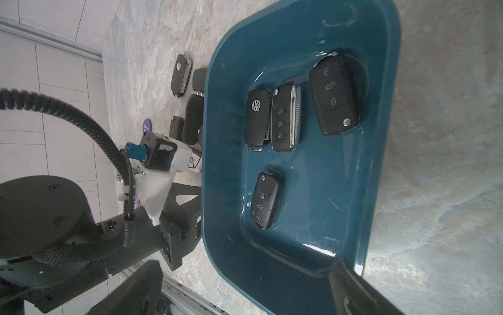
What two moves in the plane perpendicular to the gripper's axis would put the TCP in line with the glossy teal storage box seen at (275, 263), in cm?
3.7 centimetres right, then 10.9 centimetres down
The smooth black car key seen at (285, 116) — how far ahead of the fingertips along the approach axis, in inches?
Approx. 5.0 inches
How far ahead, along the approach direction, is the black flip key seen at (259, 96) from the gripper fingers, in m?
Approx. 0.160 metres
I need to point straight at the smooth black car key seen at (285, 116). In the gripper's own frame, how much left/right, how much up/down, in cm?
4.2 centimetres right, then 4.9 centimetres up
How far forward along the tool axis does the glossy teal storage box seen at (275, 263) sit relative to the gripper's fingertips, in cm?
Approx. 8.3 centimetres
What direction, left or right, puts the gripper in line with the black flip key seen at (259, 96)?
Right
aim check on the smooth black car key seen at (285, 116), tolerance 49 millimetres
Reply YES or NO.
NO
